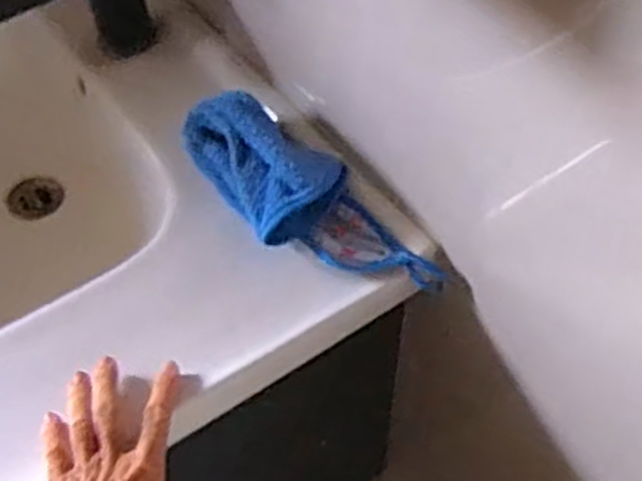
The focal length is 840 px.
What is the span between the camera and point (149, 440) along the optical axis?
555 millimetres

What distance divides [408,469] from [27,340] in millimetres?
685

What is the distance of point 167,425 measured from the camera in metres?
0.567

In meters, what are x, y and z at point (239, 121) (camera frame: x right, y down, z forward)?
(-0.067, -0.098, 0.689)

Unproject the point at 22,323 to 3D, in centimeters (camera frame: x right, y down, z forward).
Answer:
(-22.9, 6.4, 63.9)

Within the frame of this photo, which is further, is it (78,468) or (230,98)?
(230,98)

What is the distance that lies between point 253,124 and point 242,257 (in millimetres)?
110

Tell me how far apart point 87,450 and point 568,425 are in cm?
35.0

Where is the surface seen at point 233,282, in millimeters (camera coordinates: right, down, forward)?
(-72, 35, 688)

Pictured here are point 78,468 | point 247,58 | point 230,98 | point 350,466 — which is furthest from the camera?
point 350,466

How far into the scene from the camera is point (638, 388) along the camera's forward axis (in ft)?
1.802

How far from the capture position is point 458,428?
1.188 meters

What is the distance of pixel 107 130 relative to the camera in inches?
35.09

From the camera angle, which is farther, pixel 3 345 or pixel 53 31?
pixel 53 31

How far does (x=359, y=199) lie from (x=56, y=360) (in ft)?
0.867

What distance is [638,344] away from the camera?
53.2 cm

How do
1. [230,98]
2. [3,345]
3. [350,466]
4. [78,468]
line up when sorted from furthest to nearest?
[350,466], [230,98], [3,345], [78,468]

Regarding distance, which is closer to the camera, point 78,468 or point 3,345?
point 78,468

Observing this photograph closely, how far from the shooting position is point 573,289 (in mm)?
572

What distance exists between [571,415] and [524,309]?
0.087 meters

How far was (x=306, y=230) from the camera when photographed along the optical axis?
658mm

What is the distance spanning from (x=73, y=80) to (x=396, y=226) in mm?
406

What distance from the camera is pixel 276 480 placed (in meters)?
1.121
